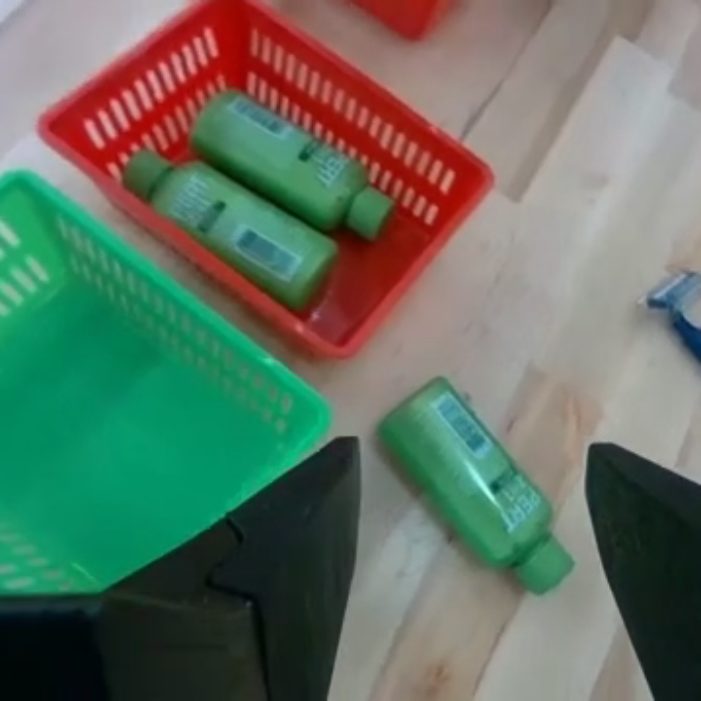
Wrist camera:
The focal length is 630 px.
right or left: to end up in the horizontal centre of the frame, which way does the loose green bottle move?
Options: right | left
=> left
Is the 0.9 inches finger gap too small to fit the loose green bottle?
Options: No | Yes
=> Yes
